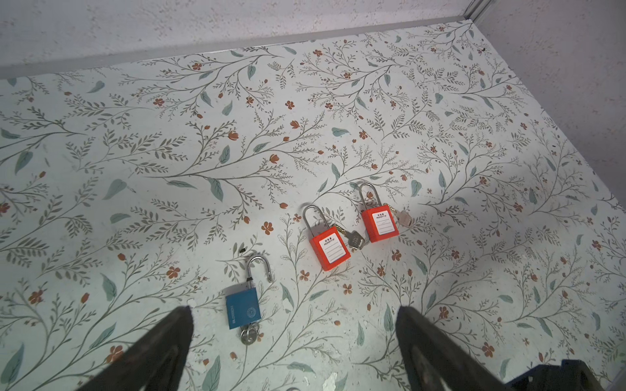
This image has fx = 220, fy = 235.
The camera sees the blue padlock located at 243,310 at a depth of 25.9 cm.
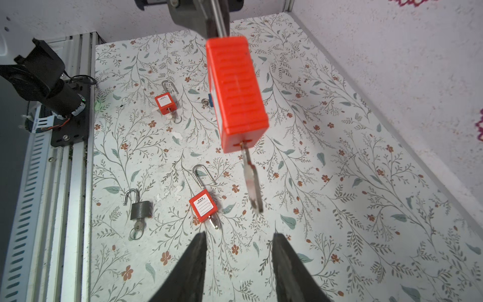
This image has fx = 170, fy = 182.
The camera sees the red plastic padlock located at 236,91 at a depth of 7.3 cm.
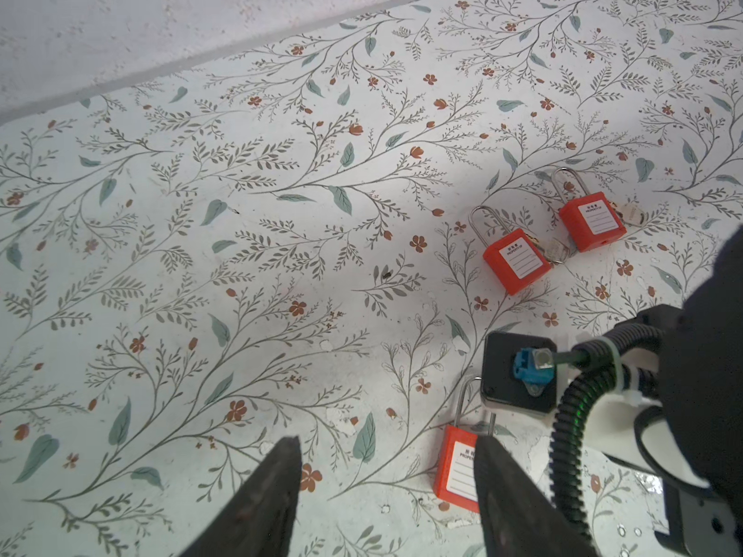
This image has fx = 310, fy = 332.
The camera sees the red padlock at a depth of 22.3 cm.
